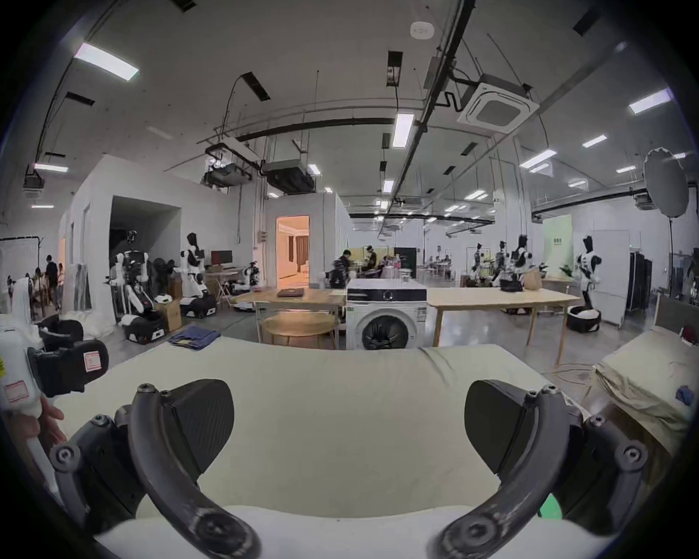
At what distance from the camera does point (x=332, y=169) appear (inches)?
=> Approx. 339.3 inches.
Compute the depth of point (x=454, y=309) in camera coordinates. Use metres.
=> Approx. 1.377 metres.
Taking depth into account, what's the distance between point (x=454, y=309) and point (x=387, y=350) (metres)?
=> Approx. 0.650 metres.
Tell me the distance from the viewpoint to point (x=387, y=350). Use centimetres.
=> Approx. 107.2 centimetres.
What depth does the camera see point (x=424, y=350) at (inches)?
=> Approx. 40.9 inches.
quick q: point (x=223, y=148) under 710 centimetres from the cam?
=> Yes.
